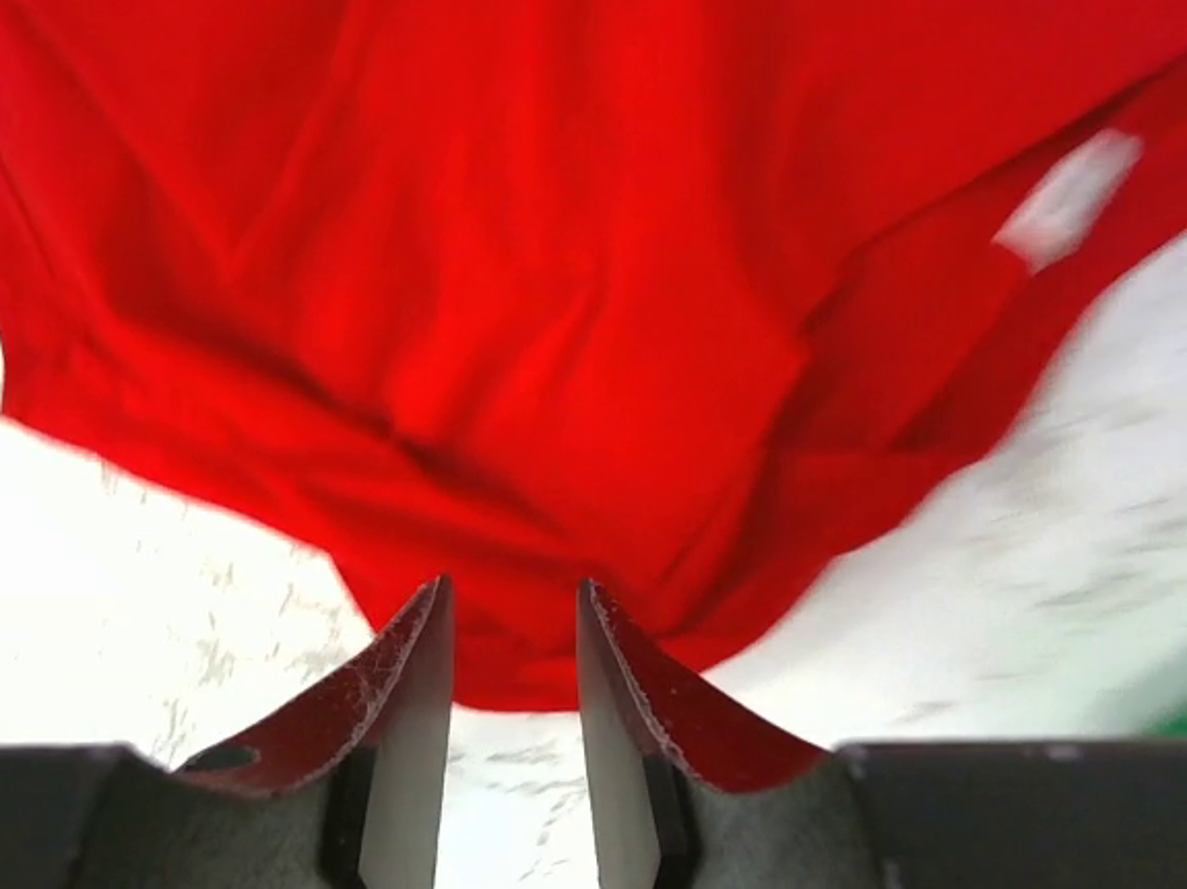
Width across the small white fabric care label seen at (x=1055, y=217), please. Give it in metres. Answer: 0.019 metres
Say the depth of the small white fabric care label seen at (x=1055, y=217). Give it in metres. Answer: 0.222 metres
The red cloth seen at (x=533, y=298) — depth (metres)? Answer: 0.243 metres
